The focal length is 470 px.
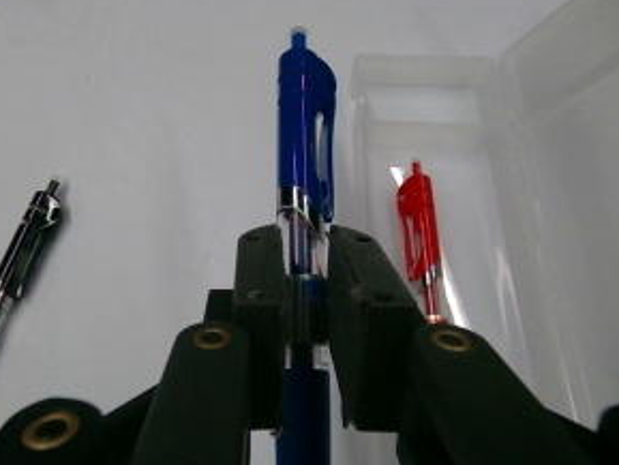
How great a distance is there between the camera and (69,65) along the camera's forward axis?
9.69 inches

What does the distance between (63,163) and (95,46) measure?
8.0 cm

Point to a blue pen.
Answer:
(303, 131)

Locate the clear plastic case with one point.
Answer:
(542,131)

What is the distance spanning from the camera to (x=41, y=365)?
7.12 inches

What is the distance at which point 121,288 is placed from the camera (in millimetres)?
197

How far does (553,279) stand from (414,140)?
9.0 centimetres

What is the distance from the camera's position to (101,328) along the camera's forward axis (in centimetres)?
19.0

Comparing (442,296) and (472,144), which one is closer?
(442,296)

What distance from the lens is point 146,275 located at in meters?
0.201

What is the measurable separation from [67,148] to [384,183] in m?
0.160

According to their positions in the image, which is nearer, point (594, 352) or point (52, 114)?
point (594, 352)

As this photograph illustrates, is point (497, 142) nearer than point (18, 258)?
No

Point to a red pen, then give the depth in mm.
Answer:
(418, 223), 215 mm

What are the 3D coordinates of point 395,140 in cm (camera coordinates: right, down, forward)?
(4.2, -4.7, 24.2)

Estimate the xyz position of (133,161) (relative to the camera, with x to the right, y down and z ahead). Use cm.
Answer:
(-8.8, -3.5, 22.4)

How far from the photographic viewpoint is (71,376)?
0.181 m

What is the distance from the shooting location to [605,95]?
7.87 inches

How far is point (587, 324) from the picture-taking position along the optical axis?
21.1 centimetres

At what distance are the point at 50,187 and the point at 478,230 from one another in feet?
0.657
